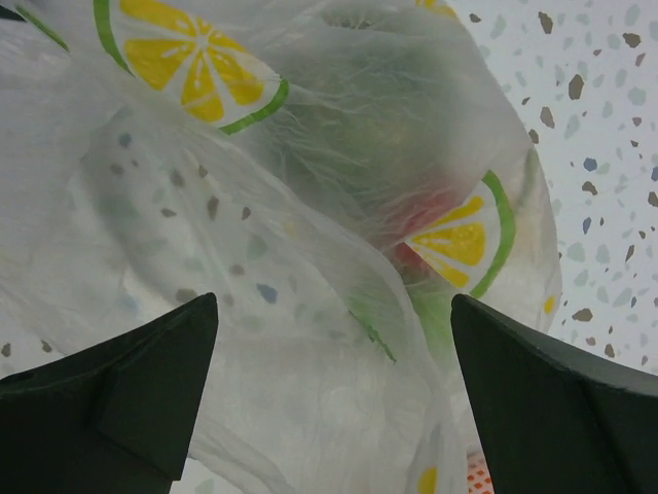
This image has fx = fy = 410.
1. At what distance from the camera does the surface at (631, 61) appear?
363 mm
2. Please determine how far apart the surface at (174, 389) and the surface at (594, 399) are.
98 mm
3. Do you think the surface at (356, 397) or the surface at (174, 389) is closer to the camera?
the surface at (174, 389)
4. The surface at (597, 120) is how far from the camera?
366 mm
